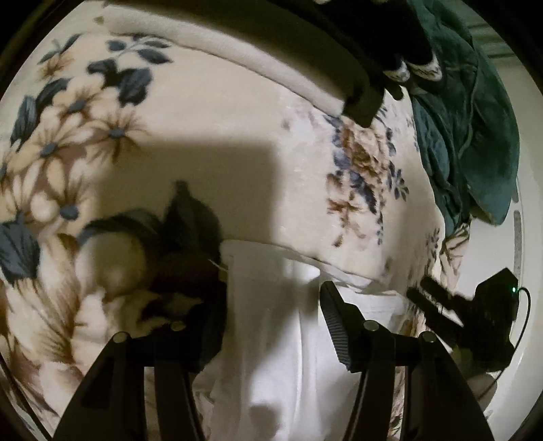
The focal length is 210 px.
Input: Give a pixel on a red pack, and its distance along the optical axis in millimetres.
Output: not found
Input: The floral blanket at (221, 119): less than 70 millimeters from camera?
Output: no
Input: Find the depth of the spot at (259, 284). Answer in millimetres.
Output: 122
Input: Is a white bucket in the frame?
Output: no
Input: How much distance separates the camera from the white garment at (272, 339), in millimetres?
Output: 121
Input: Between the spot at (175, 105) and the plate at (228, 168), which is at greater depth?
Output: no plate in view
